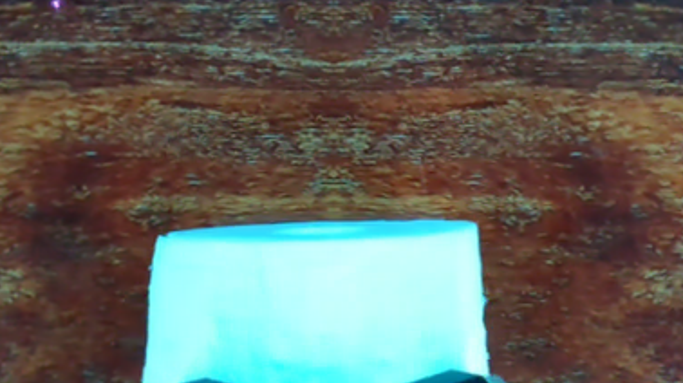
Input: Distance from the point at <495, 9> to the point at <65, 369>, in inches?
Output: 9.6 inches.
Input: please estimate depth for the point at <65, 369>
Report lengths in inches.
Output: 14.0 inches.
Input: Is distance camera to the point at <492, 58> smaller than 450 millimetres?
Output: Yes.
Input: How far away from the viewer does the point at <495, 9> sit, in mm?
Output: 357 millimetres.
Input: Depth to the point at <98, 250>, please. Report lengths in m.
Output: 0.355 metres.
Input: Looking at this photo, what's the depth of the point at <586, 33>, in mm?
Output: 357 millimetres.
